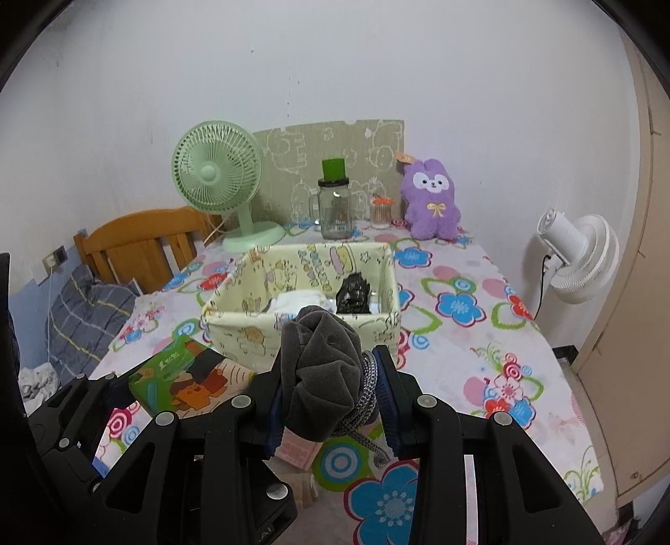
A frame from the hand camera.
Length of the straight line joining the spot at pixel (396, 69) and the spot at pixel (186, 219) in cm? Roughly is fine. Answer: 77 cm
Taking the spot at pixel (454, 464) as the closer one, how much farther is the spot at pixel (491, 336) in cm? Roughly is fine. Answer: 25 cm
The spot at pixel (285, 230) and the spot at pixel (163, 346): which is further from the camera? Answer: the spot at pixel (285, 230)
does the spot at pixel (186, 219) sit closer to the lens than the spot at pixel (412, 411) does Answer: nope
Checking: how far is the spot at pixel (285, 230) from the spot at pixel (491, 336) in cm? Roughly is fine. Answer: 57 cm
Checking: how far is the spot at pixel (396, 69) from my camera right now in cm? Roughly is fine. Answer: 47 cm
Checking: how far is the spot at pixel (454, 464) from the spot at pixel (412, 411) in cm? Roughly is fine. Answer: 3 cm
